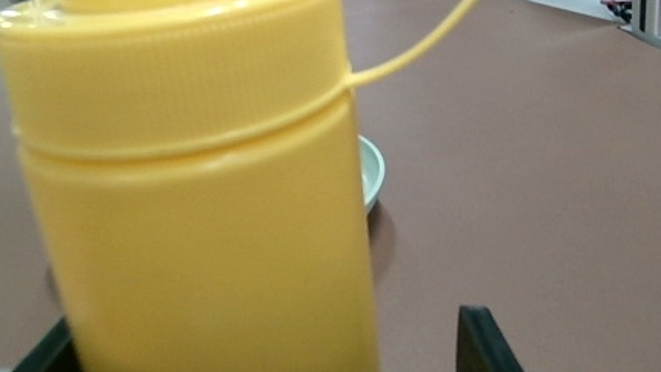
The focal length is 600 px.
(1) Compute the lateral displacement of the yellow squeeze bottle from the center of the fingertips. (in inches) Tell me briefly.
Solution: Approximately 0.5 inches to the left.
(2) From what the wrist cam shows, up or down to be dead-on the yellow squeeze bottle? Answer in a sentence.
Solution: Shift up.
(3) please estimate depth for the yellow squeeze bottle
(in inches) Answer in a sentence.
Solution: Its depth is about 3.4 inches.
